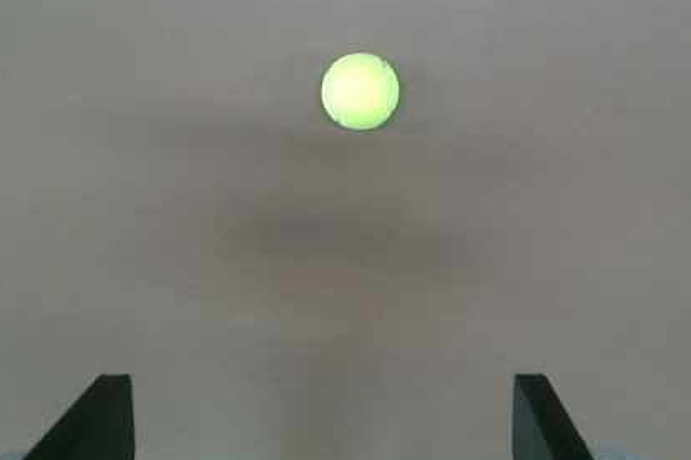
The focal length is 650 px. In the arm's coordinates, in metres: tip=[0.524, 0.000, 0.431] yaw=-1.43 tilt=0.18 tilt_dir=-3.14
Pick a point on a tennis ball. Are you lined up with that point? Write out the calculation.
Tennis ball: at (362, 92)
Spot straight below the gripper: (363, 98)
Error right in the picture ~ 0.000 m
Error up in the picture ~ 0.005 m
Picture right, in the arm's axes = (cos(yaw), sin(yaw)) = (cos(-1.43), sin(-1.43)) = (0.140, -0.990)
Picture up, in the arm's axes = (-sin(yaw), cos(yaw)) = (0.990, 0.140)
Move = error right * picture right + error up * picture up = 0.000 * (0.140, -0.990) + 0.005 * (0.990, 0.140) = (0.005, 0.001) m
Goal = tip + move = (0.524, 0.000) + (0.005, 0.001) = (0.529, 0.001) m
Length of the move = sqrt(0.005**2 + 0.001**2) = 0.005 m
Lined up (within 0.02 m)? 0.005 < 0.02, so yes
